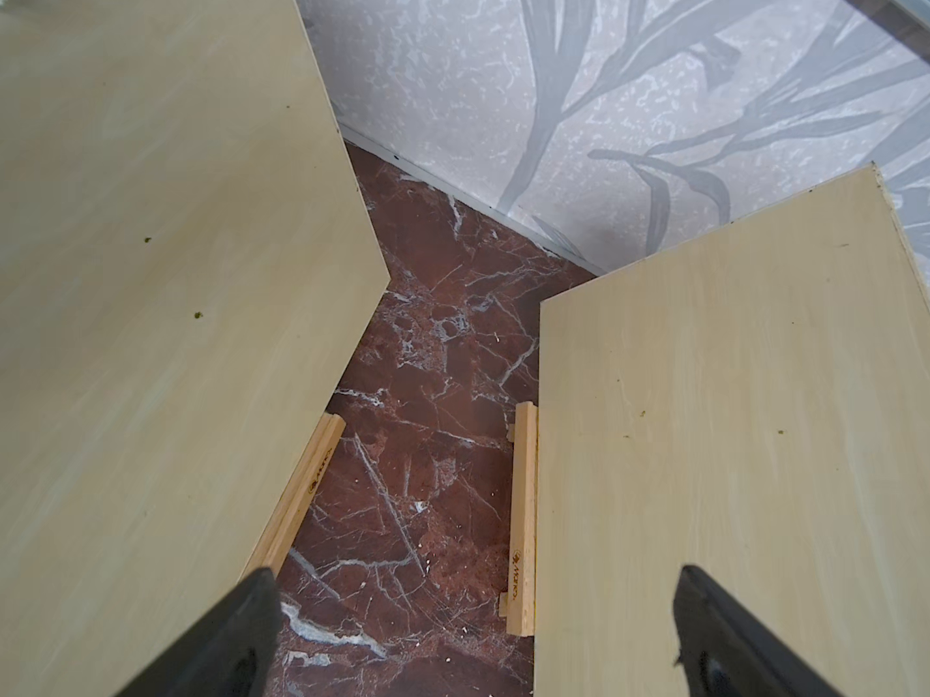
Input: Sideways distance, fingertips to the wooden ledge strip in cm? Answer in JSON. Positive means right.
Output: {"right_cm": 4.1}
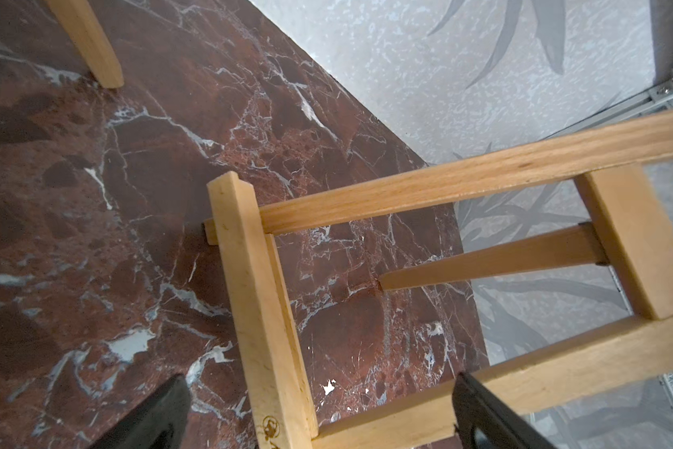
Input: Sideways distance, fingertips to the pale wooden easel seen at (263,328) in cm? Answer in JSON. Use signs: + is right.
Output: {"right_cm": -3.3}
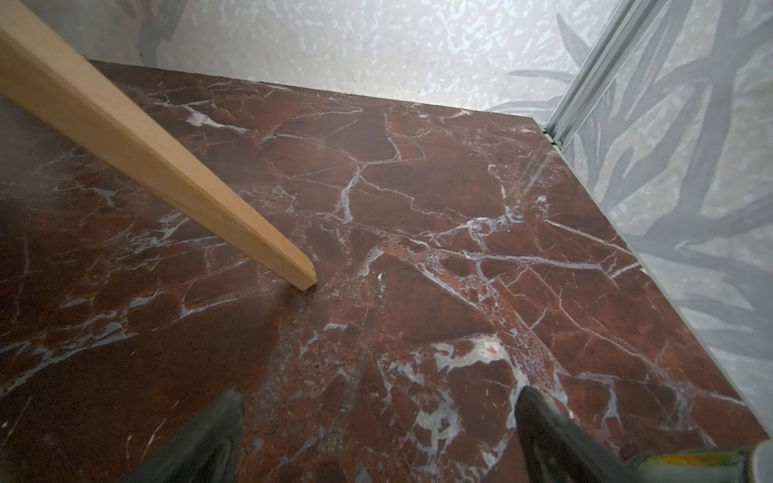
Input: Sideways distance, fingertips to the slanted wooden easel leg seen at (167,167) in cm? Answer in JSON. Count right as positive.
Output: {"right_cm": -7.6}
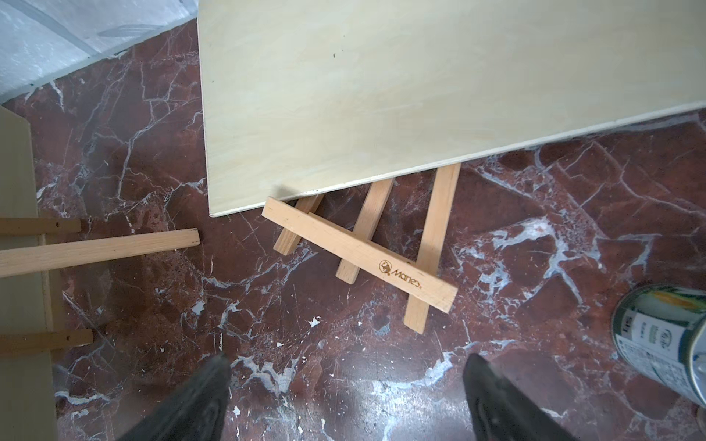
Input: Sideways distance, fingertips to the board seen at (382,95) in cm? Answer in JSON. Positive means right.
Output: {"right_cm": 3.3}
